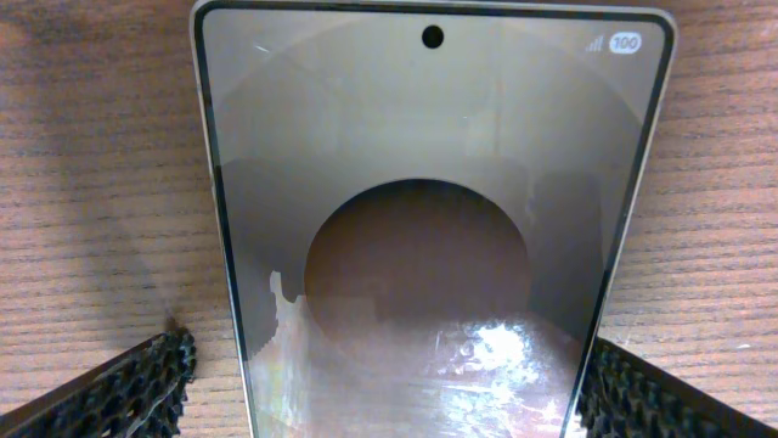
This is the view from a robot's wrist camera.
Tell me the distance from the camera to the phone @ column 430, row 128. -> Looks like 7.1 centimetres.
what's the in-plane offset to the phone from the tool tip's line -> 0.8 centimetres to the right and 5.6 centimetres up should do it.
